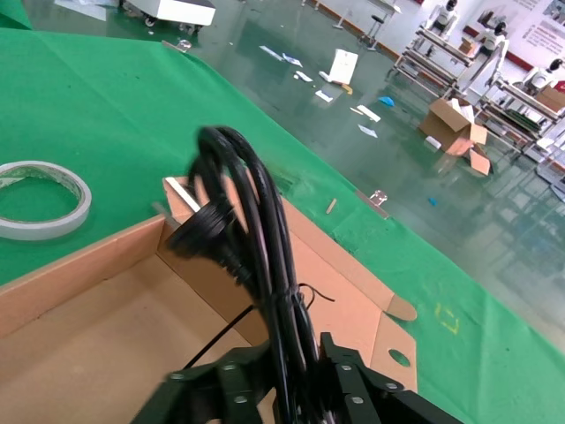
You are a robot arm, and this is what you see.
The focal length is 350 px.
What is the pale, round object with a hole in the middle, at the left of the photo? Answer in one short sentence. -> It is a roll of tape.
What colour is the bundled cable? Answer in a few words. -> Black
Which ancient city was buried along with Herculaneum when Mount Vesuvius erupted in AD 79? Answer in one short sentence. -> Pompeii was buried by the eruption of Mount Vesuvius in AD 79.
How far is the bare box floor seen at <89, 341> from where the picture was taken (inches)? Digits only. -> 10.4
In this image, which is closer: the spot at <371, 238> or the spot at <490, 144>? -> spot at <371, 238>
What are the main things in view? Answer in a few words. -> Coiled cable, gripper, cardboard boxes, tape roll, green-covered table, littered floor
